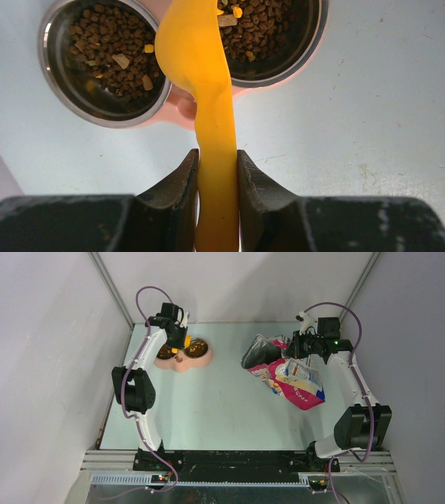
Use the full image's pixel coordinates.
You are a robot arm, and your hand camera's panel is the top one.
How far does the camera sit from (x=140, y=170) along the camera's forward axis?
32.2 centimetres

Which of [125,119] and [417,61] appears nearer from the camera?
[125,119]

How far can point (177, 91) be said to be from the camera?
0.799ft

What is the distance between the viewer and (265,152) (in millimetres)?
310

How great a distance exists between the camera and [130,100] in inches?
10.50

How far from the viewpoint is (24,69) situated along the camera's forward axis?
0.909 ft

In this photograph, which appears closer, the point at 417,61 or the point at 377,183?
the point at 417,61

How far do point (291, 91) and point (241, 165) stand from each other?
193 mm

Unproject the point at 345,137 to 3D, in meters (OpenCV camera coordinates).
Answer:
(0.162, 0.014, 0.300)

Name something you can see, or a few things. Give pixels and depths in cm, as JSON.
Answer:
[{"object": "orange scoop", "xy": [191, 47], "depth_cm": 13.0}]

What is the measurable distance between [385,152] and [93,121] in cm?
37.2

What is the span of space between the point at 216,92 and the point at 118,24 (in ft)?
0.535

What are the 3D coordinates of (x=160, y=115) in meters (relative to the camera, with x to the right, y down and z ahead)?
(-0.068, -0.012, 0.240)

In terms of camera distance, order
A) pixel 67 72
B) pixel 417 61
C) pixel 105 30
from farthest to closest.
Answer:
pixel 417 61, pixel 67 72, pixel 105 30

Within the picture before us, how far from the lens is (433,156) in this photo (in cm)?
30.7

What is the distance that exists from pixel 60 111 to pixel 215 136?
27.3cm

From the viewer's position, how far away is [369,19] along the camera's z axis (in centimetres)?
25.1

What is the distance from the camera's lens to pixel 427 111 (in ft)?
0.938
